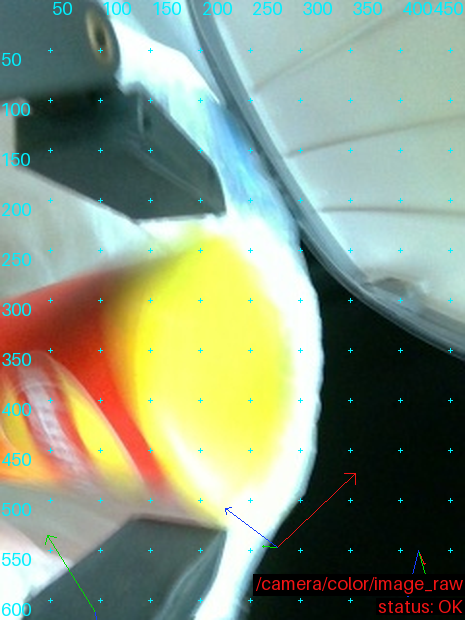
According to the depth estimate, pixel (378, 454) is 17.6 inches from the camera.
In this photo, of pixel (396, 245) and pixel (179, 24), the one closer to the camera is pixel (396, 245).
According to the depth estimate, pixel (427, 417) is 16.9 inches from the camera.
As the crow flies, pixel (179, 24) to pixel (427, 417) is 74.3 inches.
